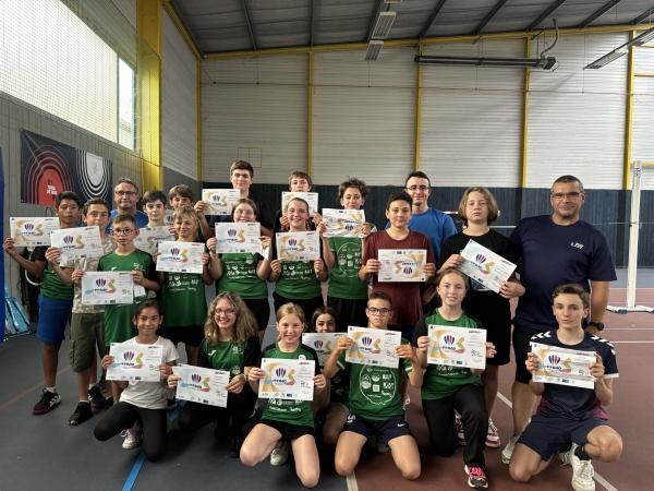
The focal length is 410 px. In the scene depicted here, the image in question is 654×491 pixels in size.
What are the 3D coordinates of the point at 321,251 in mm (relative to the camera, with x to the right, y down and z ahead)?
(-60, 60, 4035)

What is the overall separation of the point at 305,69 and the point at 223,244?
1201 centimetres

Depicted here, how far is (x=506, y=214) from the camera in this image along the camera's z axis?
48.2ft

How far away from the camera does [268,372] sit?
9.65 feet

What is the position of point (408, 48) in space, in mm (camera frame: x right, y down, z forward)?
(2820, -6832, 14102)

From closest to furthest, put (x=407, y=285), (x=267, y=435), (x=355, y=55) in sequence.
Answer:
1. (x=267, y=435)
2. (x=407, y=285)
3. (x=355, y=55)

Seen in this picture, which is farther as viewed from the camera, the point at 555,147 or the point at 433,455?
the point at 555,147

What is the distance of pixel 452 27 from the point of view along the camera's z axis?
1359 cm

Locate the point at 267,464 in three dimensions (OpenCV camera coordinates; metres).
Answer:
(-0.44, 1.63, 3.02)

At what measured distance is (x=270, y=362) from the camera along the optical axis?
9.62 ft

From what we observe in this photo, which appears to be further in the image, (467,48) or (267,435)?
(467,48)

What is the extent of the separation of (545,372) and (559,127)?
14333mm

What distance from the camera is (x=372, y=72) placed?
14.1m

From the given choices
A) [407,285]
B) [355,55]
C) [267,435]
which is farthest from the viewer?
[355,55]

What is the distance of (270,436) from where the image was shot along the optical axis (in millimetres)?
2896

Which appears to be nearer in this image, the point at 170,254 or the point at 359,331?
the point at 359,331

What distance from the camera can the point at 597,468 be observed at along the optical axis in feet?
9.84

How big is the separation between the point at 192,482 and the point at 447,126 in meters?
13.9

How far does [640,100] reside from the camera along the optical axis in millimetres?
14469

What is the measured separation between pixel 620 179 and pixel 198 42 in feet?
50.4

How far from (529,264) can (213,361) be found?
2.60m

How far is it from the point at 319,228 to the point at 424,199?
113 cm

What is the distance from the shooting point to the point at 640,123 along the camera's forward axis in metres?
14.5
